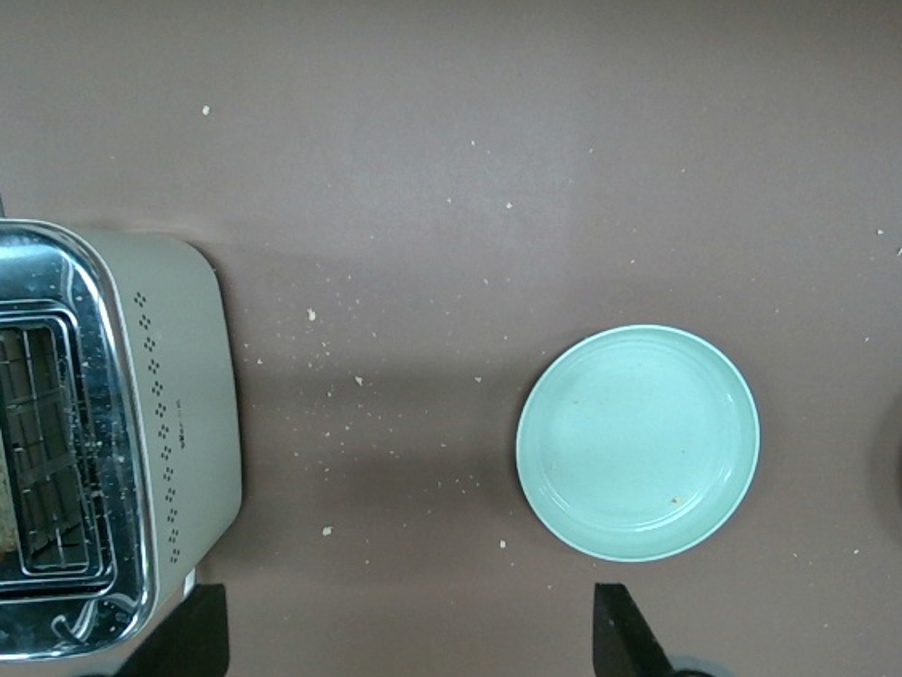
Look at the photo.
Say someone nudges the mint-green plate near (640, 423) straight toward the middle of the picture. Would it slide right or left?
left
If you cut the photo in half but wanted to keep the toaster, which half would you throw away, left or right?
right
